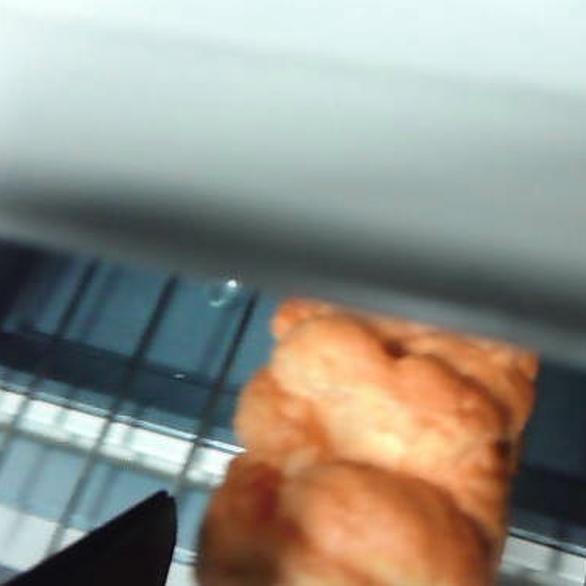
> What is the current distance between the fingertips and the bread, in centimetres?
1.6 cm
